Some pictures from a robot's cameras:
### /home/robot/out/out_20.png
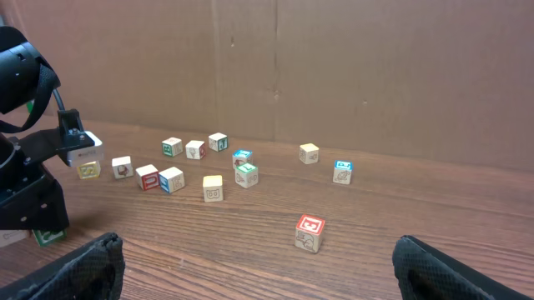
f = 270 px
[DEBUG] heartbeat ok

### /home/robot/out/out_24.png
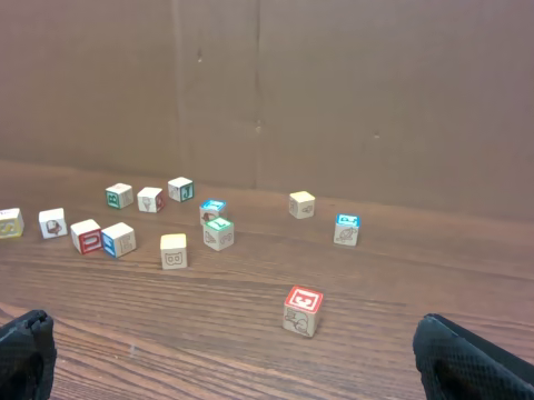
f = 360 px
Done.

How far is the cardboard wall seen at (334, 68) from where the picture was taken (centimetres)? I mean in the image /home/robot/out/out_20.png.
Around 55.3 cm.
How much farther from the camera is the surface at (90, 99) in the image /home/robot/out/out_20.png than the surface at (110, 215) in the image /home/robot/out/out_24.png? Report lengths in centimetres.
27.8 cm.
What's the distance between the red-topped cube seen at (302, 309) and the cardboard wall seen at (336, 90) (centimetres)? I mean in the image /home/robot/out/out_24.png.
Around 36.2 cm.
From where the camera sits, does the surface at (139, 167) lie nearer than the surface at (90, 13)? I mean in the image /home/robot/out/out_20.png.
Yes.
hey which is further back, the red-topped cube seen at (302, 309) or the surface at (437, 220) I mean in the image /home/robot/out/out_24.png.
The surface at (437, 220).
